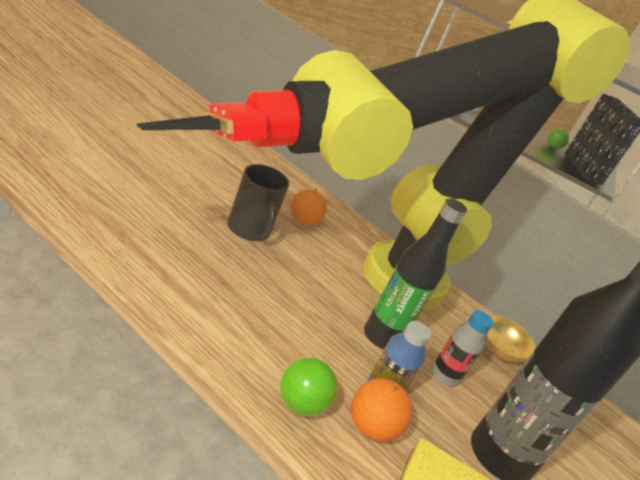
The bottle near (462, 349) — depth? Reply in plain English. The distance from the camera to the bottle near (462, 349) is 85.8 cm.
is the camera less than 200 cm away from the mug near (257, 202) yes
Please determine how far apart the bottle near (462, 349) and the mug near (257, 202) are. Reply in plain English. Measured in 3D, the distance from the bottle near (462, 349) to the mug near (257, 202) is 35.9 cm.
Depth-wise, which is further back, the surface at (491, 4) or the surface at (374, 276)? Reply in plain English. Depth comparison of the surface at (491, 4) and the surface at (374, 276): the farther is the surface at (491, 4).
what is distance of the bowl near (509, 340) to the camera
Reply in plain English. The camera sees the bowl near (509, 340) at a depth of 102.1 cm.
